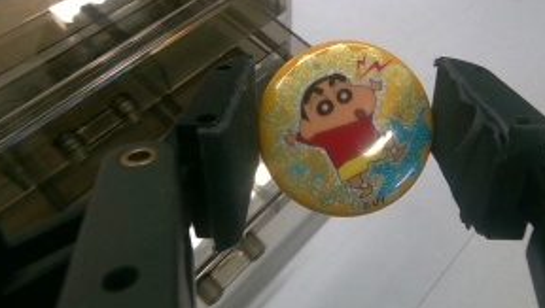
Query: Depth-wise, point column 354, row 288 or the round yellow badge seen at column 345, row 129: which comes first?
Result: round yellow badge seen at column 345, row 129
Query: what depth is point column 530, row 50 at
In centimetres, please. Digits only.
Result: 29.9
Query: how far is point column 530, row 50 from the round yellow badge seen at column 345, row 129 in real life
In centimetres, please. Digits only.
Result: 29.1
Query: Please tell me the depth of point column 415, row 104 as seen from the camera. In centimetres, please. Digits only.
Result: 9.0
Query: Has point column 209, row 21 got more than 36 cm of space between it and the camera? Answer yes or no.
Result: No
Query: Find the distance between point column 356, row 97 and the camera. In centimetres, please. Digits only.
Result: 9.0
